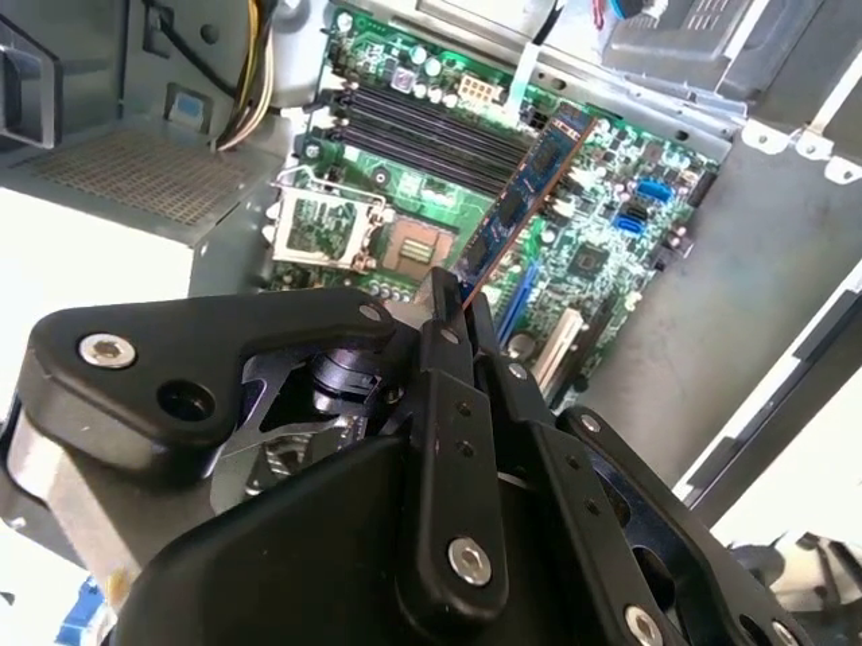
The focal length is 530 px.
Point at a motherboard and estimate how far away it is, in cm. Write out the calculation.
Pixel: (414, 151)
Endpoints: (304, 144), (645, 284)
Size in the image = √((645 − 304)² + (284 − 144)²) = 369 px
Real size ≈ 24.1 cm
Distance from the camera = focal length × real size / size in the image = 530 × 24.1 / 369 = 34.6 cm
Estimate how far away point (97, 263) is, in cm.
20.2
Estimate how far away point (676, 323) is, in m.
0.328
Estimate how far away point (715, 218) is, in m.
0.321
